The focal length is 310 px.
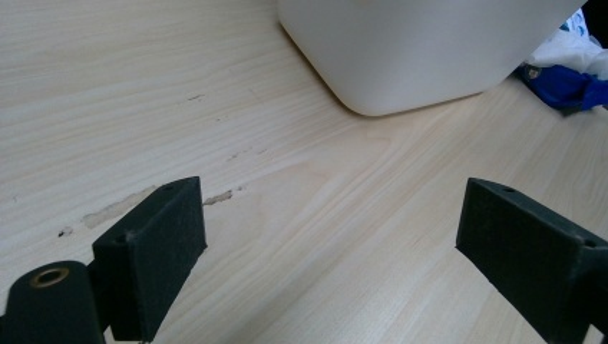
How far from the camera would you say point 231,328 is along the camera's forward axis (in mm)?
153

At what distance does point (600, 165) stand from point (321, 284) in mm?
390

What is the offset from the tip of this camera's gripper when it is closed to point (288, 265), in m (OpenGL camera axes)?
(-0.018, -0.047, -0.067)

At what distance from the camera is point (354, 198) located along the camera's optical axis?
223 millimetres

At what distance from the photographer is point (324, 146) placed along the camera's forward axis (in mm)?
243

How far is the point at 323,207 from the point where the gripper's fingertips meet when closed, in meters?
0.099

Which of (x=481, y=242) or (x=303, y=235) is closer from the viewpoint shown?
(x=481, y=242)

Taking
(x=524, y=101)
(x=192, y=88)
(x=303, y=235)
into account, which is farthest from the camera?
(x=524, y=101)

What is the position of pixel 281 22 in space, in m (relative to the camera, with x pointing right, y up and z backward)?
(-0.022, 0.147, -0.304)

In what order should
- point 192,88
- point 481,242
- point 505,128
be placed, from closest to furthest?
point 481,242, point 192,88, point 505,128

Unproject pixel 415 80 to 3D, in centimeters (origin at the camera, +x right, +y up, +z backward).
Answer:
(8.9, 7.3, -24.9)

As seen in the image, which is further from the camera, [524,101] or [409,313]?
[524,101]

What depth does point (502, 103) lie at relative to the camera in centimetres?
37.6

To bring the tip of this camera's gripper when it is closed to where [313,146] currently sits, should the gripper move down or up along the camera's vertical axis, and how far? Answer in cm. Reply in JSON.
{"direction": "up", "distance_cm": 2.7}

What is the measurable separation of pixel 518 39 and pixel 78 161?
367mm

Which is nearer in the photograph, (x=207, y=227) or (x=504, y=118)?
(x=207, y=227)

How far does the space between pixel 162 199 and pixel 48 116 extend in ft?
0.545

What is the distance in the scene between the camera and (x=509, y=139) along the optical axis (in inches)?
13.16

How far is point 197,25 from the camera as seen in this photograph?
0.282m

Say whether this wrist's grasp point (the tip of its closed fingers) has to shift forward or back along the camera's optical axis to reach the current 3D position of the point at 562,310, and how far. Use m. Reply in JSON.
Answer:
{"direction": "back", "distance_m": 0.055}

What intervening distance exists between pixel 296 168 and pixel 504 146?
237 millimetres

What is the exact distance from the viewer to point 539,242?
0.063m

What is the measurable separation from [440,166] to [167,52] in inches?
9.81

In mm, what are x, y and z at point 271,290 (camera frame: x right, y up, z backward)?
(-18, -64, -169)

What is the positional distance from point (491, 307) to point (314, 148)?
6.39 inches

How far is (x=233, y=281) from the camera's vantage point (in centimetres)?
16.6

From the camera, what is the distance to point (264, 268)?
17.5 cm
